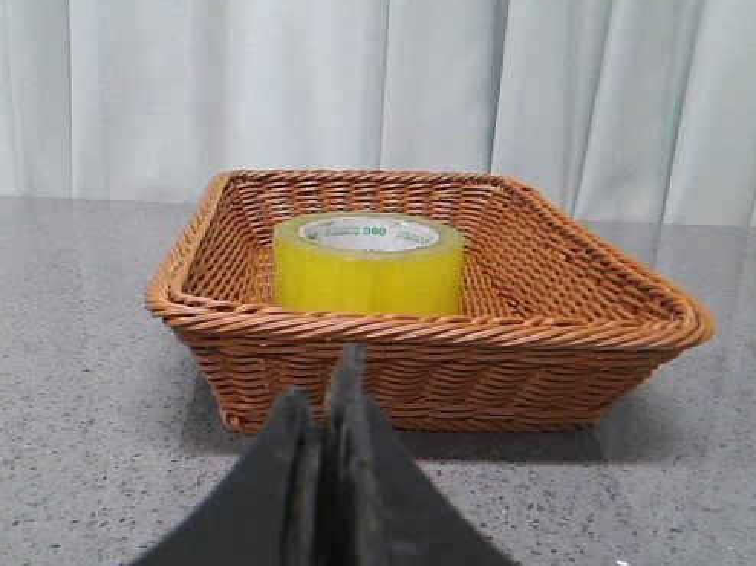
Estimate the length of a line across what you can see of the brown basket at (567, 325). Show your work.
Real span ≈ 23.7 cm
Edges: (146, 300), (692, 300)
Apparent span = 692 - 146 = 546 px
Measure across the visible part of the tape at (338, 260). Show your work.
Real span ≈ 10.4 cm
Edges: (275, 260), (462, 264)
Apparent span = √((462 - 275)² + (264 - 260)²) = 187 px
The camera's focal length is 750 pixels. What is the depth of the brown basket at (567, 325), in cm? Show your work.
Depth = focal length · real span / apparent span = 750 · 23.7 / 546 = 32.6 cm
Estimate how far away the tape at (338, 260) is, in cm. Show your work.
Depth = focal length · real span / apparent span = 750 · 10.4 / 187 = 41.7 cm
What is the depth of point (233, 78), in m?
0.746
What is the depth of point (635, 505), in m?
0.299
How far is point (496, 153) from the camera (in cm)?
76.8
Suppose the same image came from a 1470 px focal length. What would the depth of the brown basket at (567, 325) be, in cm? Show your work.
Depth = focal length · real span / apparent span = 1470 · 23.7 / 546 = 63.8 cm
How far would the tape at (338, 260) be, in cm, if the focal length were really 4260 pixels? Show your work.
Depth = focal length · real span / apparent span = 4260 · 10.4 / 187 = 236.9 cm
